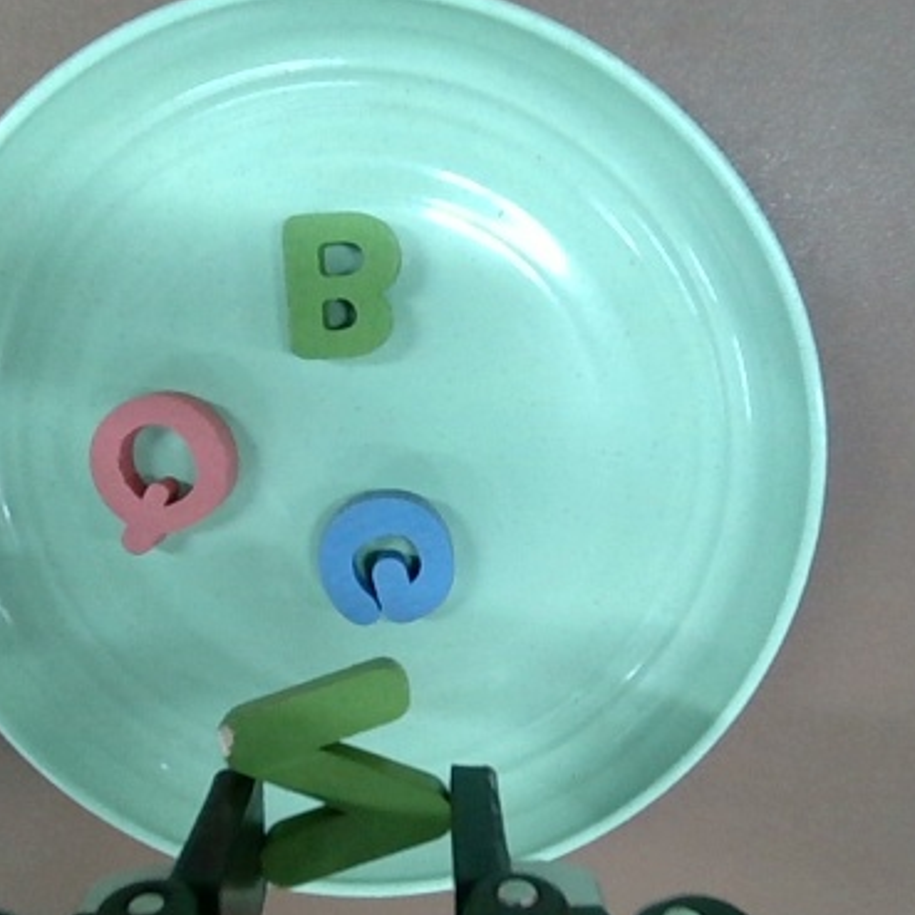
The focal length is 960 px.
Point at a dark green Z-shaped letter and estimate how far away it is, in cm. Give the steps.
Location: (338, 767)
Opposite edges: (304, 682), (365, 860)
Apparent size = √((365 - 304)² + (860 - 682)²) = 188 px
Actual size ≈ 3.0 cm
Distance from the camera = focal length × actual size / apparent size = 960 × 3.0 / 188 = 15.3 cm
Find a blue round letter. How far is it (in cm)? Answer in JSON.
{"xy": [385, 556], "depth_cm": 22.2}
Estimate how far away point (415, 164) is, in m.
0.206
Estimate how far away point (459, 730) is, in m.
0.233
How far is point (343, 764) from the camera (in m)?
0.151
